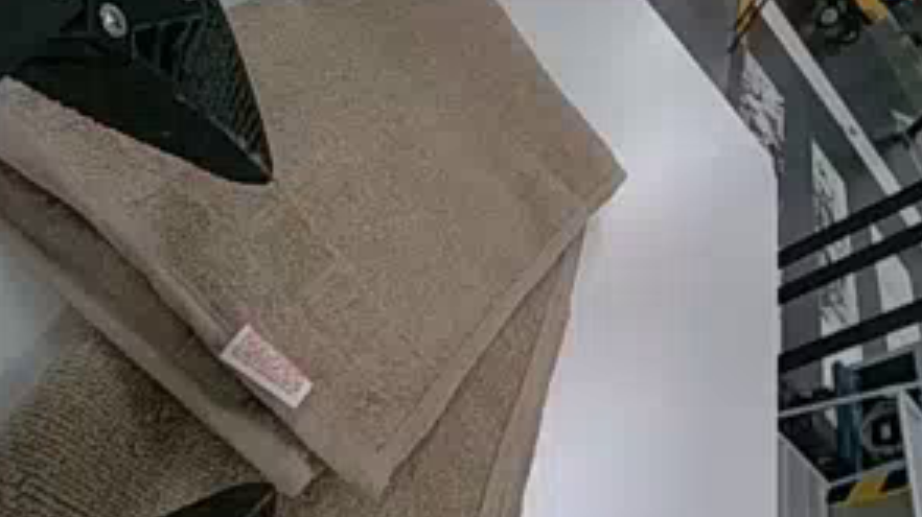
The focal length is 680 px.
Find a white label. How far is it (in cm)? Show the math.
Pixel: (258, 361)
Endpoints: (233, 342), (306, 396)
Apparent span = √((306 - 233)² + (396 - 342)²) = 91 px
True span ≈ 2.8 cm
Distance from the camera = focal length × true span / apparent span = 680 × 2.8 / 91 = 20.9 cm
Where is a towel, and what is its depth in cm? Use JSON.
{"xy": [346, 277], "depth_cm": 25.7}
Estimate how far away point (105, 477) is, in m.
0.186
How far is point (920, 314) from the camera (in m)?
1.895
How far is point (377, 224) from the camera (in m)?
0.279
